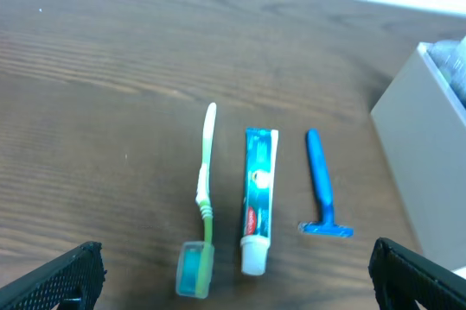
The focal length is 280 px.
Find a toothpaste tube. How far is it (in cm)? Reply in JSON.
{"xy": [262, 137], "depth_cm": 27.7}
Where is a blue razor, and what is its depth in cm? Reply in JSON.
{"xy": [324, 228], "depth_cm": 22.9}
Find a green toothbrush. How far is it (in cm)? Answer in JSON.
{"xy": [195, 263], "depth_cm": 19.5}
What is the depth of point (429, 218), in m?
0.23
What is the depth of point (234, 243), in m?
0.22
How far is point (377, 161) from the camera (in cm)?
29.0
